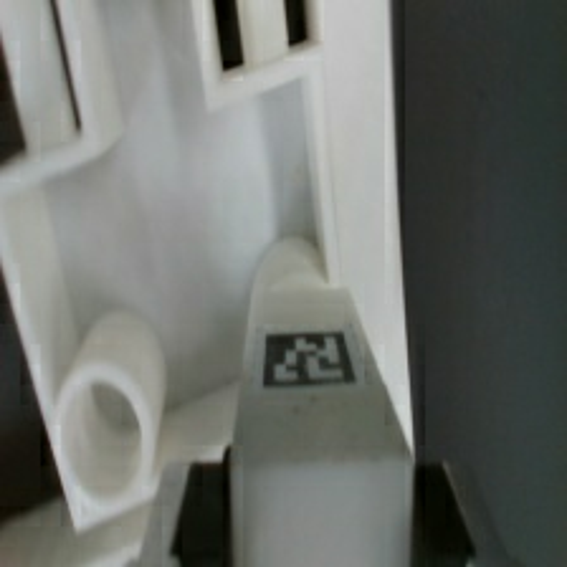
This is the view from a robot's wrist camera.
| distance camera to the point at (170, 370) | 17.8 centimeters. |
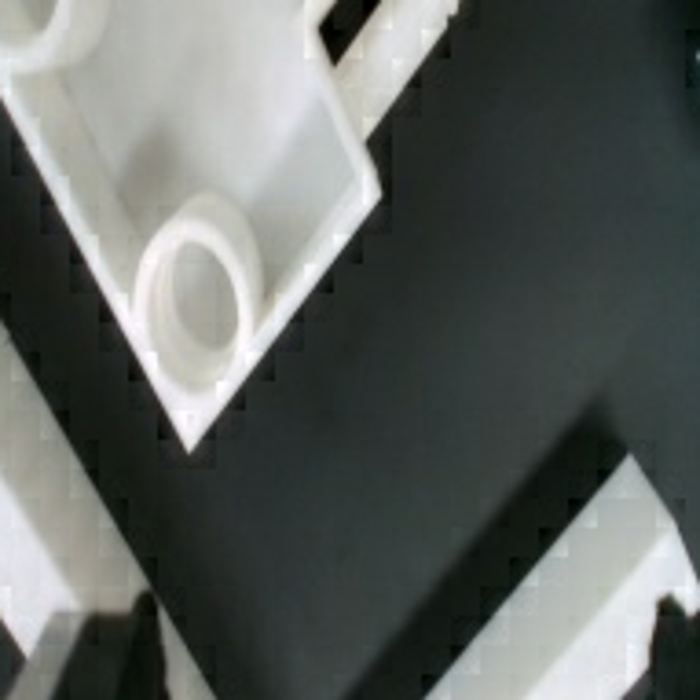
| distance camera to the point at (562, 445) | 20.3 centimeters. |
